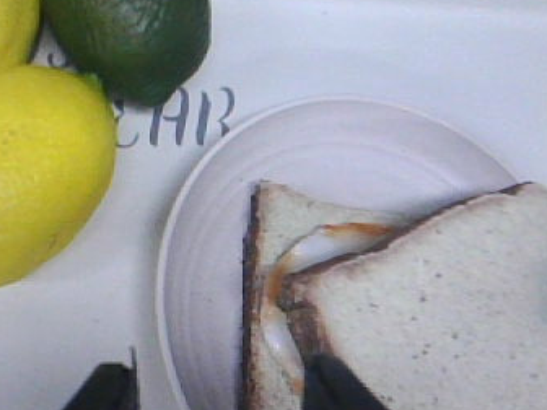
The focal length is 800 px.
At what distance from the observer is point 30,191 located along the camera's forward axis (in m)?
0.247

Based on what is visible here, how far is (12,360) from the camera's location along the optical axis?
0.920 ft

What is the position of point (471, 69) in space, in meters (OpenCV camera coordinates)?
(0.102, -0.070, 0.426)

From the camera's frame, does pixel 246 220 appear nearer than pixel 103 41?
No

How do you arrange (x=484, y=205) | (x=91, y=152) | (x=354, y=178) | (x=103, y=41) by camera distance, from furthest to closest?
(x=354, y=178), (x=484, y=205), (x=103, y=41), (x=91, y=152)

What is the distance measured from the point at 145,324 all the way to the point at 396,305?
0.096 meters

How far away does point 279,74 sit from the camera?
0.379 m

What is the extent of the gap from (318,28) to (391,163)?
0.079 metres

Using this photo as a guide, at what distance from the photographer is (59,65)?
0.317 meters

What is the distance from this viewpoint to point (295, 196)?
33.0cm

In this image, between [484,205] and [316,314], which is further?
[484,205]

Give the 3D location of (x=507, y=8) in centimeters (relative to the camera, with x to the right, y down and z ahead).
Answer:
(12.4, -10.5, 44.2)

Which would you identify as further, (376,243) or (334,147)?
(334,147)

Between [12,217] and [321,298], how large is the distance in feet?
0.343

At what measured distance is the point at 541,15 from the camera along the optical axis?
451 mm

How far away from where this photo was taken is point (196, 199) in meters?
0.319

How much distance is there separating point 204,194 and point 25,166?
93 mm

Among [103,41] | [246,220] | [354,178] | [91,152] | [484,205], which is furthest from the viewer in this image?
[354,178]

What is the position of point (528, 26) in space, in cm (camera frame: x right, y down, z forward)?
(13.7, -9.6, 44.8)

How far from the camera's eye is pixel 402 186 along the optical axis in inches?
14.70

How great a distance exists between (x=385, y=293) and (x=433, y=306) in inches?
0.88

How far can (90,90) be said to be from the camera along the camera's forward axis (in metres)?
0.274

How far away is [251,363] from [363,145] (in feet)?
0.407
